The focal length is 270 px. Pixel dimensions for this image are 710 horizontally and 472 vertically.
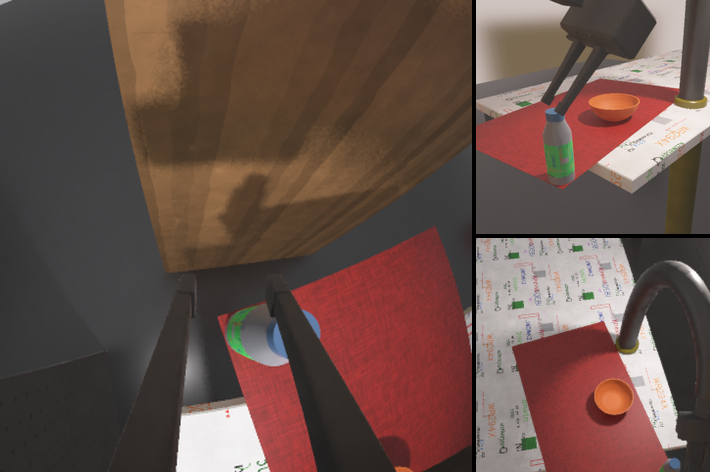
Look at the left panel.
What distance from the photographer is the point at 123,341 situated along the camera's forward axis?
1.01 metres

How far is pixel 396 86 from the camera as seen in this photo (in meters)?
0.28

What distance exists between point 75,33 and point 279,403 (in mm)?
2726

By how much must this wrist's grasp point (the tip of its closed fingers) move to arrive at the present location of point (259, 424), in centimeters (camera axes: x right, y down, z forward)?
(3.0, 16.7, 10.4)

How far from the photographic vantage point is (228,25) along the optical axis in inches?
7.44

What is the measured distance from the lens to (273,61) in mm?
239

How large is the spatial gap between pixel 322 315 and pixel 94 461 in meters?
0.81

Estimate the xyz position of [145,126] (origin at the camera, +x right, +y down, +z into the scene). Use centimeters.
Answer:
(-10.7, -13.2, 29.7)

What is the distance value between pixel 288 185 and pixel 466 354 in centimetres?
46.0

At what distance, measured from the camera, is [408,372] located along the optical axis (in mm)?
279

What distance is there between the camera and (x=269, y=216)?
67.6 cm

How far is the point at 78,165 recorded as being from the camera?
1.21m

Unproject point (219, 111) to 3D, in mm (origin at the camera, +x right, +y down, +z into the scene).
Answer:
(-17, -148, 299)

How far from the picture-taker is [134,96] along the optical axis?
24.7 centimetres

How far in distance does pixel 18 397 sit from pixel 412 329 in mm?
655

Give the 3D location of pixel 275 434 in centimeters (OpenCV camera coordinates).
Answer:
(4.6, 20.6, 23.1)

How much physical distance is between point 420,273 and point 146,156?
425mm

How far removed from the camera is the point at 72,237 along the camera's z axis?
1.09 meters

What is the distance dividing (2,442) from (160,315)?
2.784 feet
